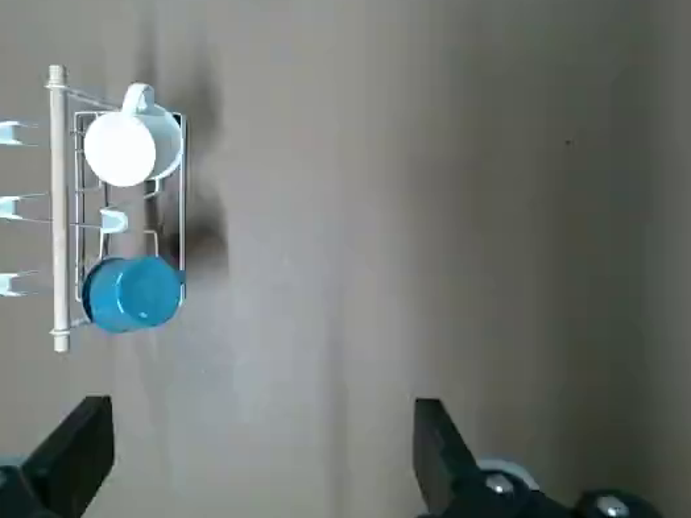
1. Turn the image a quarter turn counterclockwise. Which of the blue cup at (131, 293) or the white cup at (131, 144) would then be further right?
The blue cup
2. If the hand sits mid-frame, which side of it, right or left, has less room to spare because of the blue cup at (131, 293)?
Left
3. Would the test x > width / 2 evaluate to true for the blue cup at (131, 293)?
No
